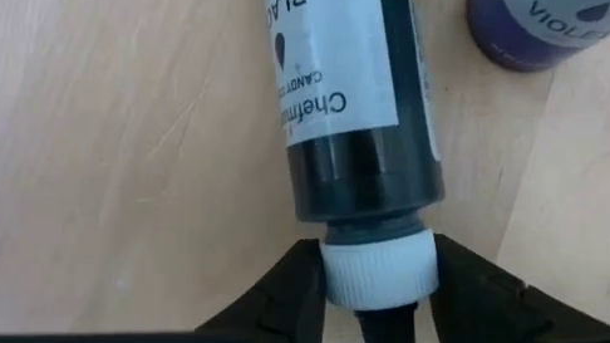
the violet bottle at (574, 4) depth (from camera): 7.7cm
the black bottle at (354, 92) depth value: 8.4cm
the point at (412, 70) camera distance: 8.7cm
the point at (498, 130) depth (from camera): 11.5cm
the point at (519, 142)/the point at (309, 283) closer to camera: The point at (309, 283)
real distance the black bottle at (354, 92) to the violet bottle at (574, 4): 4.7cm
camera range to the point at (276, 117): 11.8cm
